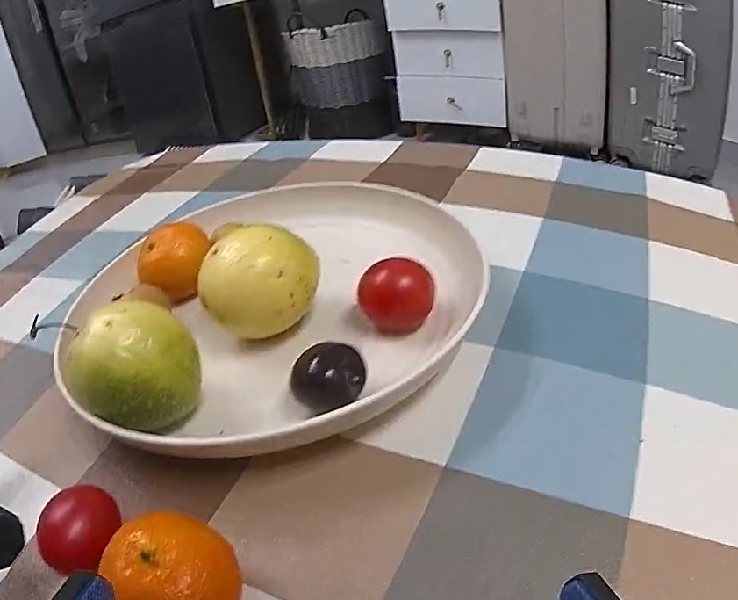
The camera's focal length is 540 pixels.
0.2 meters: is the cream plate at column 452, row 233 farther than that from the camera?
yes
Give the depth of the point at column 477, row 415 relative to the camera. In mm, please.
197
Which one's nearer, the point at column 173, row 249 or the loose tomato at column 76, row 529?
loose tomato at column 76, row 529
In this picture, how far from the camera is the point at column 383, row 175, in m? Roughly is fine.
0.40
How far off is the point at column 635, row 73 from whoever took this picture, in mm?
1321
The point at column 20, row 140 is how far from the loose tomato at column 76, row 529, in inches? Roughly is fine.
133
